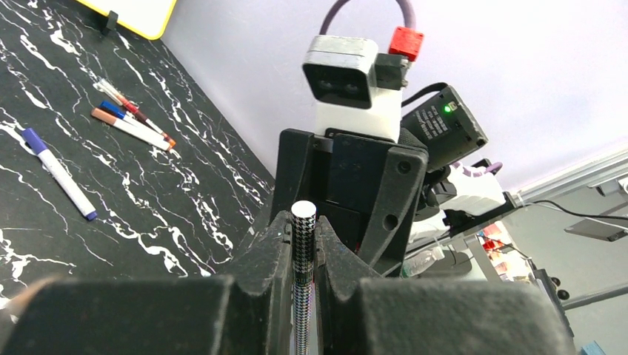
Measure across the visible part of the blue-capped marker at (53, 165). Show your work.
Real size ≈ 12.4 cm
Edges: (25, 129), (94, 218)
Size in the image = sqrt((94 - 25)^2 + (218 - 129)^2) = 113 px
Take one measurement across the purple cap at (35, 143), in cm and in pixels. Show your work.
Real size ≈ 2.9 cm
Edges: (26, 129), (41, 151)
Size in the image = sqrt((41 - 26)^2 + (151 - 129)^2) = 27 px
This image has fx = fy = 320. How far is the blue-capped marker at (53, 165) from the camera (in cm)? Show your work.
Depth = focal length * real size / size in the image = 320 * 12.4 / 113 = 35.1 cm
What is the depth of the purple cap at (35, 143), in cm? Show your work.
Depth = focal length * real size / size in the image = 320 * 2.9 / 27 = 34.4 cm
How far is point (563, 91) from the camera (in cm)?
61.6
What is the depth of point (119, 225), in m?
0.402
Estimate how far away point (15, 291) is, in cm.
29.0
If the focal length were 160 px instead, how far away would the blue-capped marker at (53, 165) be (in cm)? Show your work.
Depth = focal length * real size / size in the image = 160 * 12.4 / 113 = 17.6 cm
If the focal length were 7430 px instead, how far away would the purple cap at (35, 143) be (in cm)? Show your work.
Depth = focal length * real size / size in the image = 7430 * 2.9 / 27 = 798.0 cm
